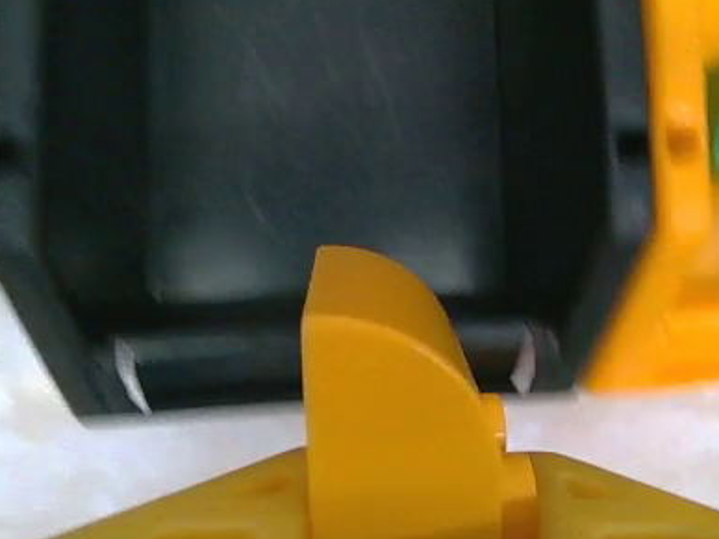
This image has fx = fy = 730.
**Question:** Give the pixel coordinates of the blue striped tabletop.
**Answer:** No blue striped tabletop visible.

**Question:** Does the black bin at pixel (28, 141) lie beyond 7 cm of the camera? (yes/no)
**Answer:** Yes.

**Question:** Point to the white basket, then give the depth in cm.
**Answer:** Not in this picture.

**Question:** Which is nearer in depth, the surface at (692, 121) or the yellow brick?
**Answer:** yellow brick

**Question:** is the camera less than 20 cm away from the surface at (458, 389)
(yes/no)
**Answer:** Yes.

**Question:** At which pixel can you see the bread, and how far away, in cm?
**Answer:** No bread in this image.

